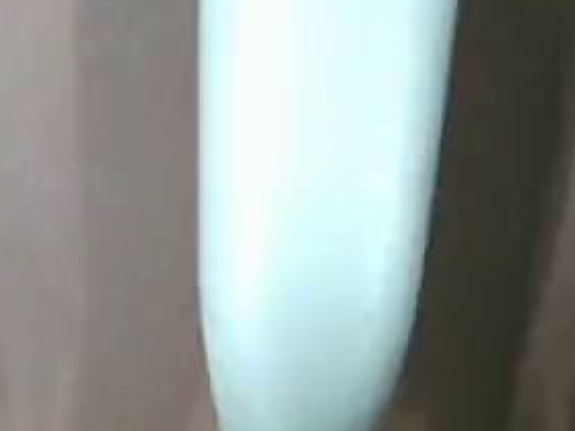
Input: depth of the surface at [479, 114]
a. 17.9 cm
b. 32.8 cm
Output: a
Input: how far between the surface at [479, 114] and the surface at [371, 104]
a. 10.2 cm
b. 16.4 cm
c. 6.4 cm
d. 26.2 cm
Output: c
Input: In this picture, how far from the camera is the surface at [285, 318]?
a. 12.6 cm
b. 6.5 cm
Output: a
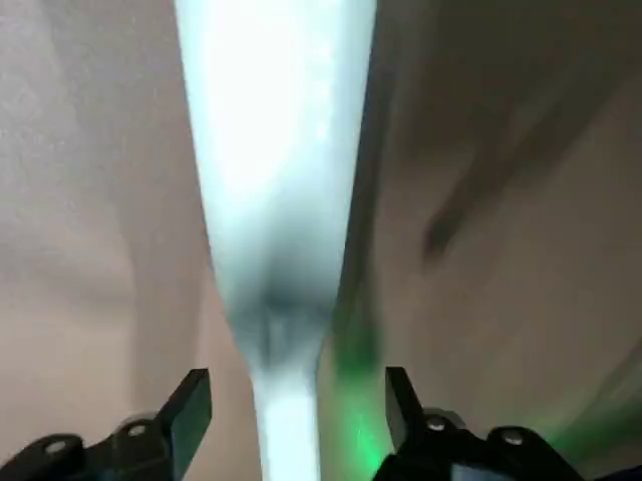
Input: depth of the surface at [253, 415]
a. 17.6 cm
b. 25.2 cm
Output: b
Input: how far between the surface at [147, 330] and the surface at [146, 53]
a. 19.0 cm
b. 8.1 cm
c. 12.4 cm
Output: c
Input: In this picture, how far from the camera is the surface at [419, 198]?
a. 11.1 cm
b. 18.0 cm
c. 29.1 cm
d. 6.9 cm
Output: b
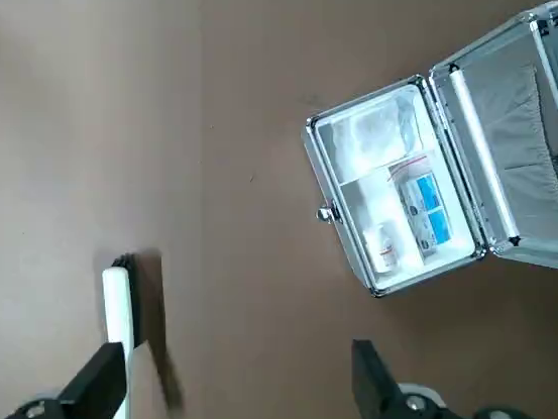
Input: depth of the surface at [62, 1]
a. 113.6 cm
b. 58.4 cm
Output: b
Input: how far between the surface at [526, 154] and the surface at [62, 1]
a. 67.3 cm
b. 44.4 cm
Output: a
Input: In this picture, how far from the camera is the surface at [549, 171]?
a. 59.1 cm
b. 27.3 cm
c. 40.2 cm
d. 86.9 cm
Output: c
